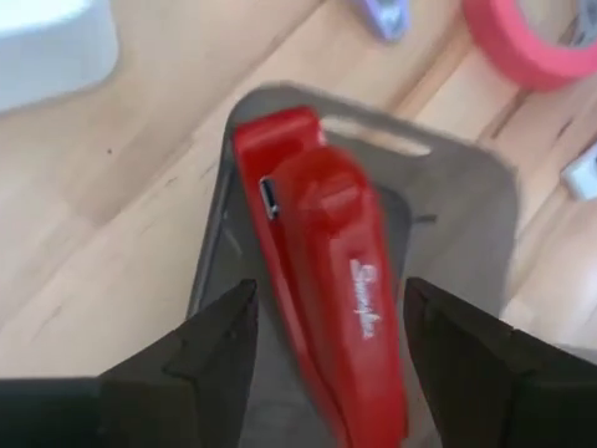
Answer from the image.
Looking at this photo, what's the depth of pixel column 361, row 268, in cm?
~15.6 centimeters

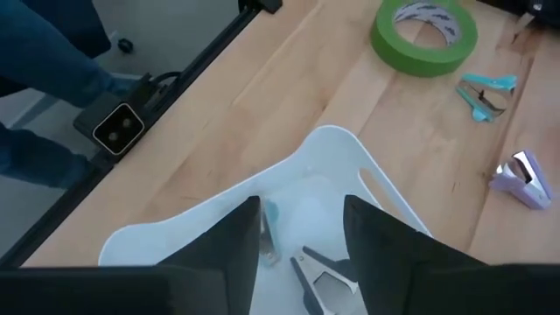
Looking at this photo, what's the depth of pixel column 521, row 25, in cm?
~36.5 centimeters

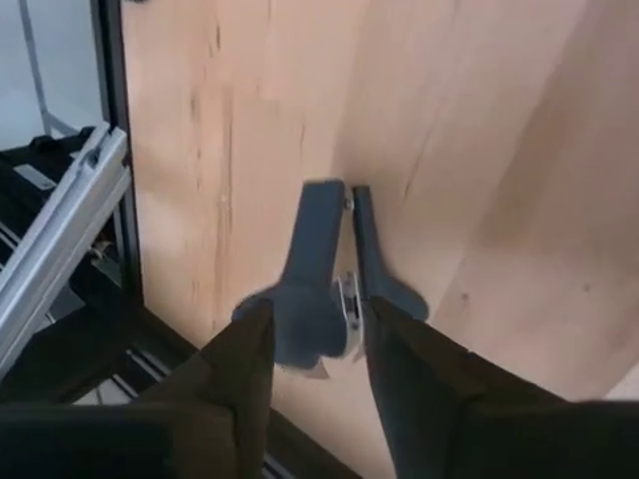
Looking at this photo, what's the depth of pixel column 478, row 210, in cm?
~11.2 centimeters

